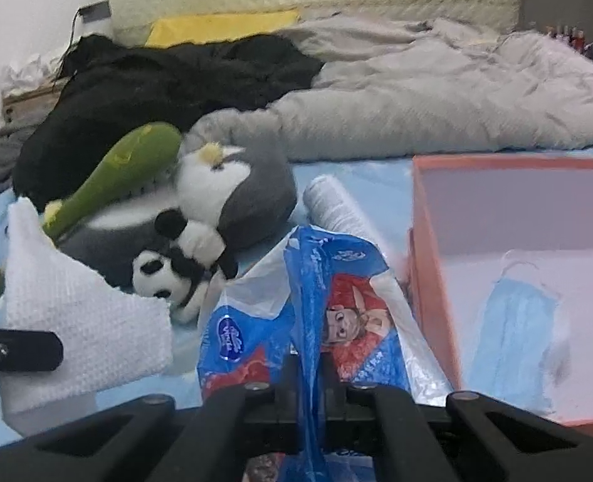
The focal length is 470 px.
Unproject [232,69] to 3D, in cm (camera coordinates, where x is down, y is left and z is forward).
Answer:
(-31.0, 11.7, 79.9)

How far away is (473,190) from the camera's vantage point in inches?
18.16

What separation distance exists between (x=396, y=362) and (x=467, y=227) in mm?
379

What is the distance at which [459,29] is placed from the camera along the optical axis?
1.247m

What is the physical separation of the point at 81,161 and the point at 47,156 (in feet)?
0.205

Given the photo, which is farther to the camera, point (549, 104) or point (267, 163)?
point (549, 104)

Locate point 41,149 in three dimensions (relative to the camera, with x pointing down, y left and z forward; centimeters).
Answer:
(-15.5, 42.7, 68.6)

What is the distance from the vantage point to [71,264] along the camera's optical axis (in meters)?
0.230

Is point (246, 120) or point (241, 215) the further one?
point (246, 120)

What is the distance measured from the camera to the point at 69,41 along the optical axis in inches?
73.53

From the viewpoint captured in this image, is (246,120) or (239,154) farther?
(246,120)

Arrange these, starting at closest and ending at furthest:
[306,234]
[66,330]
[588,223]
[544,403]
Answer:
[306,234], [66,330], [544,403], [588,223]

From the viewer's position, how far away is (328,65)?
1.018 metres

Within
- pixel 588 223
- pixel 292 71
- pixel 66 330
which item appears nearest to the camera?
pixel 66 330

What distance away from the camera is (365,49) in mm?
1079

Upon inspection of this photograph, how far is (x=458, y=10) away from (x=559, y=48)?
0.784 m

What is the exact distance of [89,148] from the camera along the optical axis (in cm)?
68.4

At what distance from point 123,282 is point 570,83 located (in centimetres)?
102.2

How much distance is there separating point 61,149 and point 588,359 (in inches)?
29.88

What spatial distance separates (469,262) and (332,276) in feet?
1.222

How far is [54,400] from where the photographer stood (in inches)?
7.48

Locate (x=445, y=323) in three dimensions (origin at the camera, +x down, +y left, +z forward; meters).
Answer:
(0.047, -0.085, 0.252)

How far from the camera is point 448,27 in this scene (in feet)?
4.088
